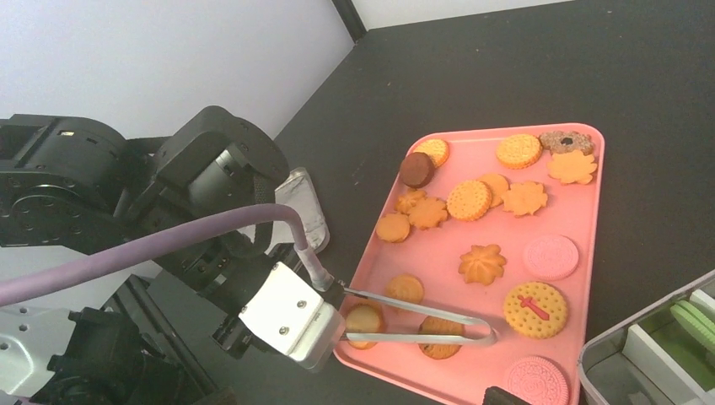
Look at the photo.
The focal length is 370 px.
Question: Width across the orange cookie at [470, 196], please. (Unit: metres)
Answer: 0.045 m

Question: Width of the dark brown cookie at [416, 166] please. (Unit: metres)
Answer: 0.043 m

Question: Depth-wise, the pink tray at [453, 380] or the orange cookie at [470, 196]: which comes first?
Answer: the pink tray

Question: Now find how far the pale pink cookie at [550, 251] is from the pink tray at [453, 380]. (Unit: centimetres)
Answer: 14.0 cm

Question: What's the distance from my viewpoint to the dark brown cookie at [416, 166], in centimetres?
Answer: 44.1 cm

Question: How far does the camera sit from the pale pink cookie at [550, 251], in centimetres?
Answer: 32.0 cm

